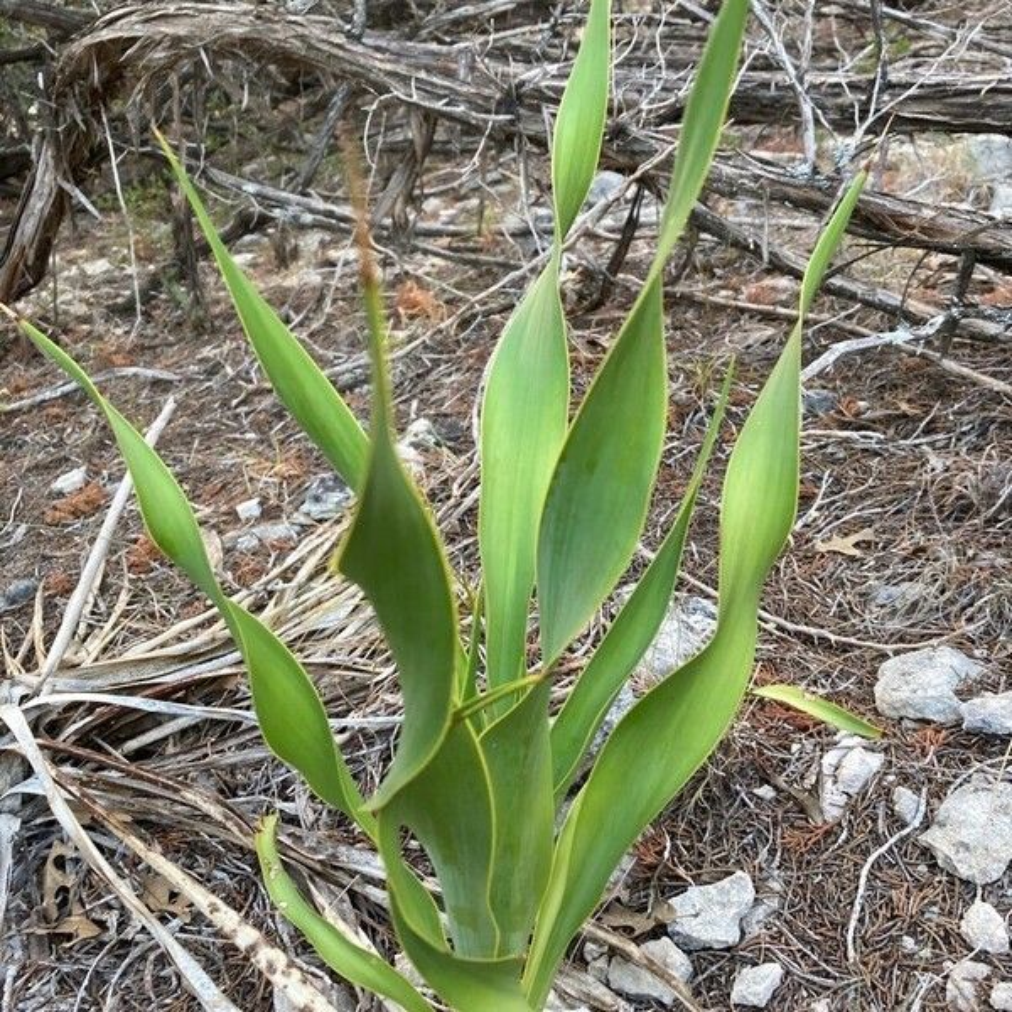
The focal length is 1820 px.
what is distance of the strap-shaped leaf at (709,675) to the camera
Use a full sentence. The distance between the lens and the strap-shaped leaf at (709,675) is 0.815 meters.
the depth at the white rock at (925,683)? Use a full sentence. Seen from the camera, the white rock at (925,683) lies at a depth of 1.091 meters.
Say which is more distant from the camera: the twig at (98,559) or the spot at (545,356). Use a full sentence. Seen from the camera, of the twig at (98,559) and the spot at (545,356) the further one is the twig at (98,559).
